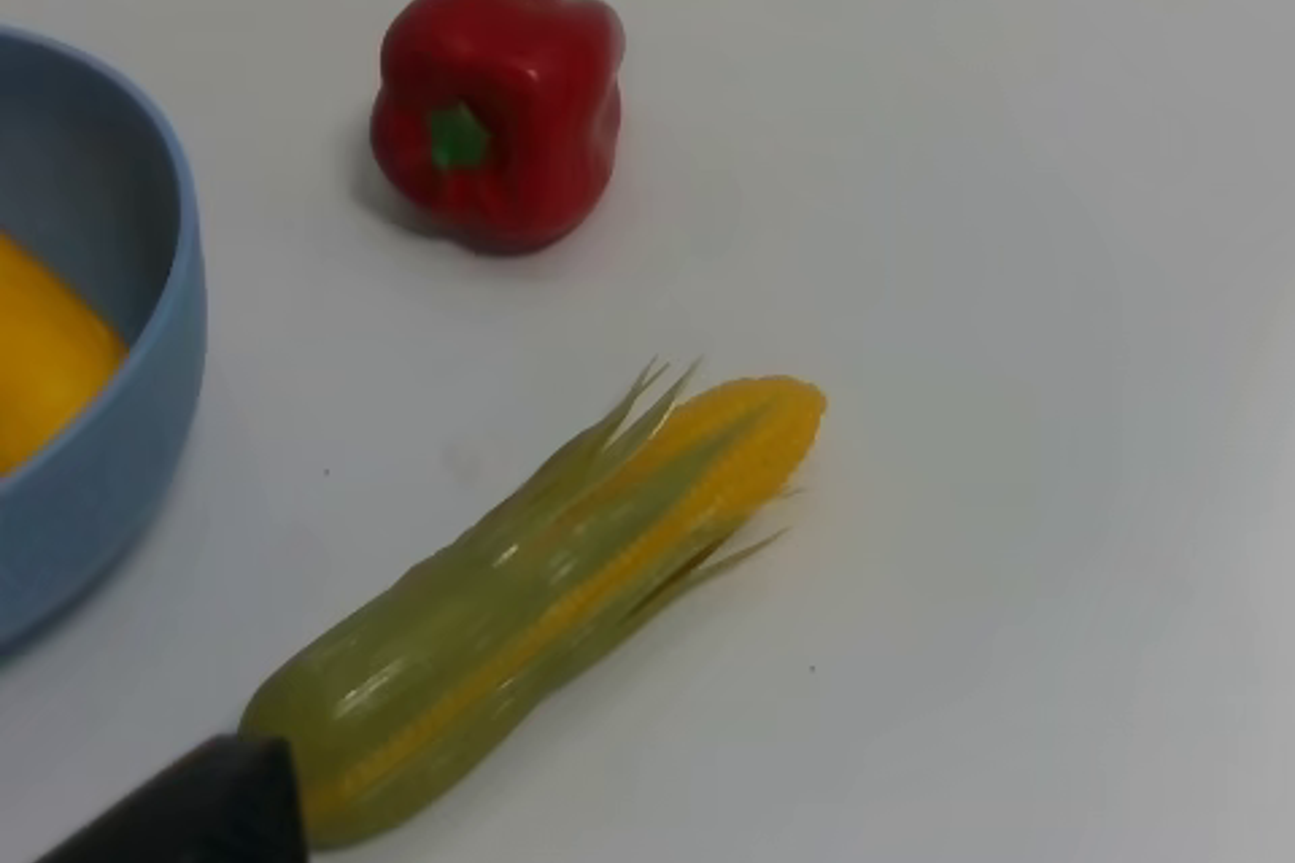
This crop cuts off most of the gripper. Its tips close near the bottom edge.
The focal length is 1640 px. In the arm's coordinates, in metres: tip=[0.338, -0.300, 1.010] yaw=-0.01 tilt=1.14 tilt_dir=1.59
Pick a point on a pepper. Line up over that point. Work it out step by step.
Pepper: at (497, 106)
Spot straight below the gripper: below the image
Offset right in the image ≈ -0.114 m
Offset up in the image ≈ 0.356 m
Image right, in the arm's axes = (cos(yaw), sin(yaw)) = (cos(-0.01), sin(-0.01)) = (1.000, -0.010)
Image up, in the arm's axes = (-sin(yaw), cos(yaw)) = (0.010, 1.000)
Move = offset right × image right + offset up × image up = -0.114 × (1.000, -0.010) + 0.356 × (0.010, 1.000) = (-0.110, 0.357) m
Target = tip + move = (0.338, -0.300) + (-0.110, 0.357) = (0.228, 0.057) m
Distance to move = √((-0.110)² + 0.357²) = 0.374 m
Already lined up (within 0.02 m)? 0.374 ≥ 0.02, so no
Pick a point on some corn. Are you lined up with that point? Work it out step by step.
Corn: at (524, 618)
Spot straight below the gripper: below the image
Offset right in the image ≈ -0.091 m
Offset up in the image ≈ 0.188 m
Image right, in the arm's axes = (cos(yaw), sin(yaw)) = (cos(-0.01), sin(-0.01)) = (1.000, -0.010)
Image up, in the arm's axes = (-sin(yaw), cos(yaw)) = (0.010, 1.000)
Move = offset right × image right + offset up × image up = -0.091 × (1.000, -0.010) + 0.188 × (0.010, 1.000) = (-0.089, 0.189) m
Target = tip + move = (0.338, -0.300) + (-0.089, 0.189) = (0.249, -0.111) m
Distance to move = √((-0.089)² + 0.189²) = 0.209 m
Lined up (within 0.02 m)? 0.209 ≥ 0.02, so no
